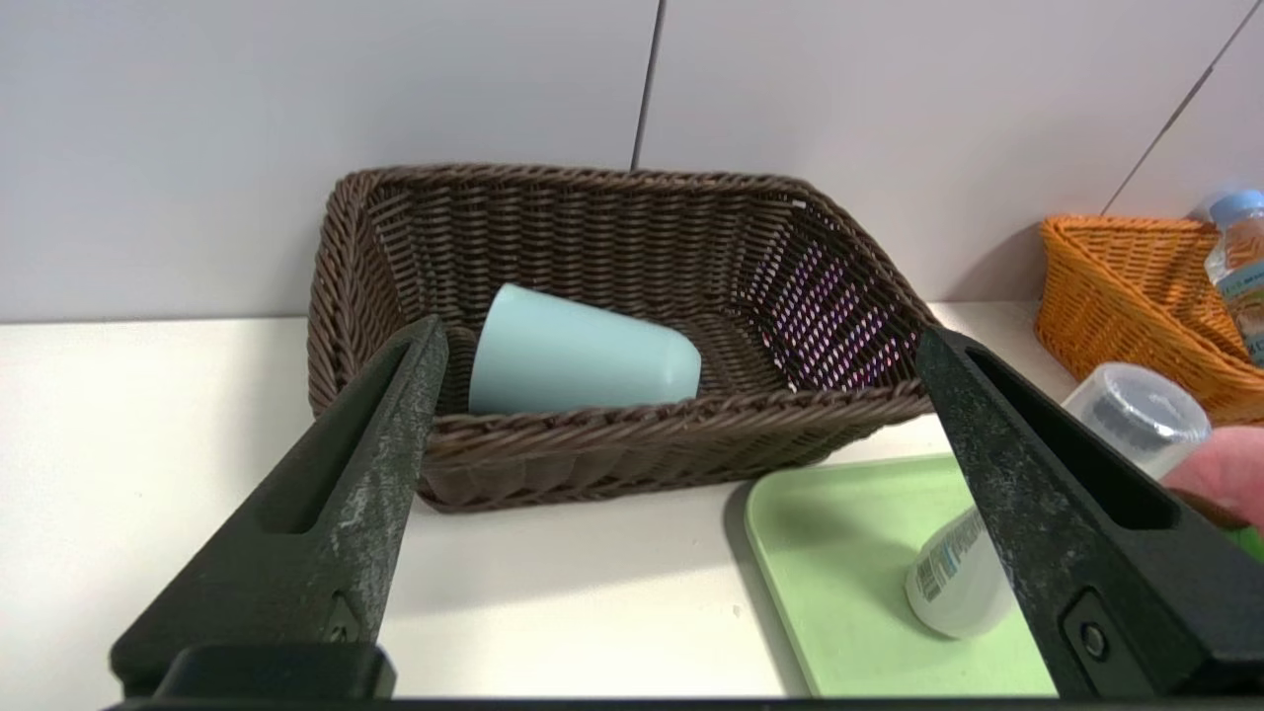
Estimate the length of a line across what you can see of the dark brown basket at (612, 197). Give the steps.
True size ~ 19.0 cm
Edges: (623, 171), (623, 495)
Apparent size = 495 - 171 = 324 px
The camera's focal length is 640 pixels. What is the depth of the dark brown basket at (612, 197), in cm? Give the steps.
Depth = focal length * true size / apparent size = 640 * 19.0 / 324 = 37.5 cm
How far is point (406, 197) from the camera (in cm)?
34.9
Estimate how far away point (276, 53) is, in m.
0.30
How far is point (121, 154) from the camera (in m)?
0.32
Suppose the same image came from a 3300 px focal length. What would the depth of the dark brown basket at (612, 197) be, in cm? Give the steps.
Depth = focal length * true size / apparent size = 3300 * 19.0 / 324 = 193.5 cm
